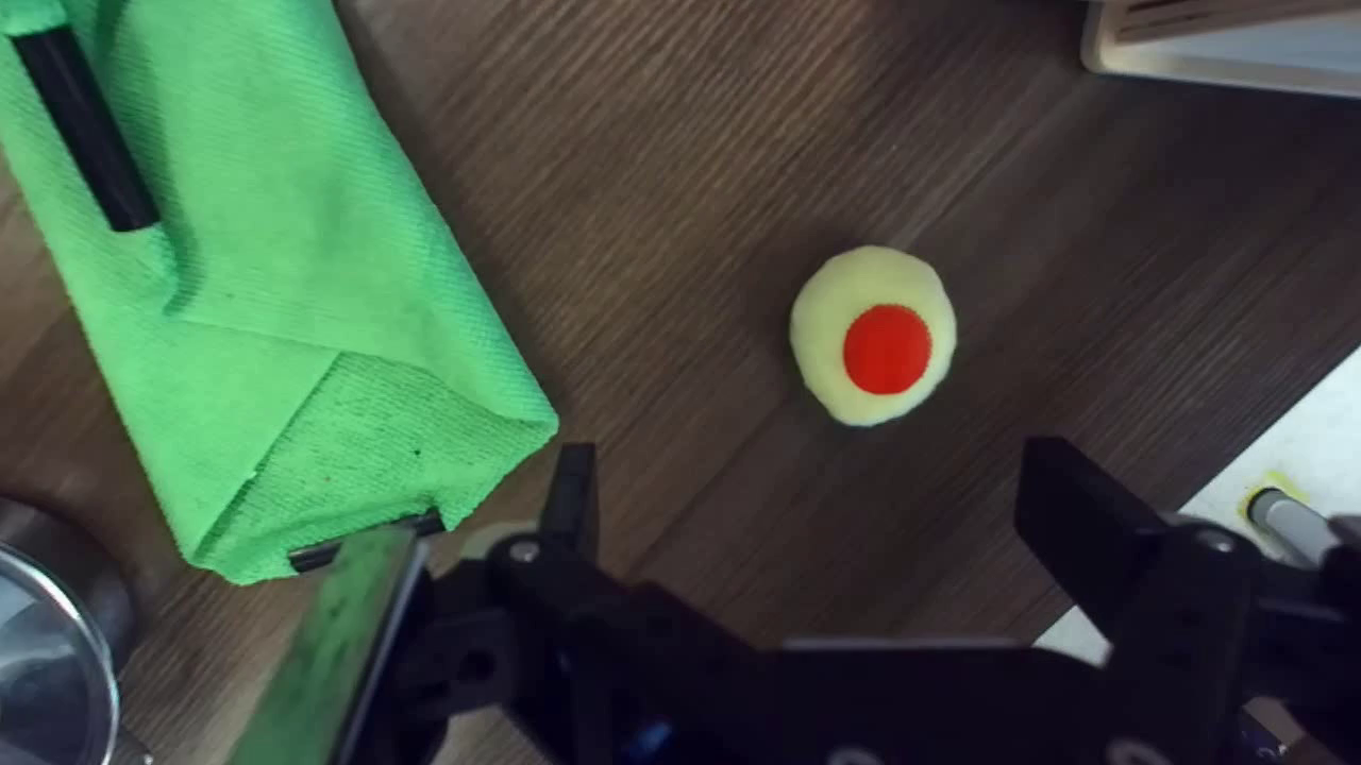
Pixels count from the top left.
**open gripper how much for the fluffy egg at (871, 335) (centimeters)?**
The fluffy egg at (871, 335): about 5.0 cm.

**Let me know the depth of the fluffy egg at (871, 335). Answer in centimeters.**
Roughly 23.6 cm from the viewpoint.

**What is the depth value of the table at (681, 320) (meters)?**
Roughly 0.256 m.

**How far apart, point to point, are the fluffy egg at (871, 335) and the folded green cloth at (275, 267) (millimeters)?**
That's roughly 172 mm.

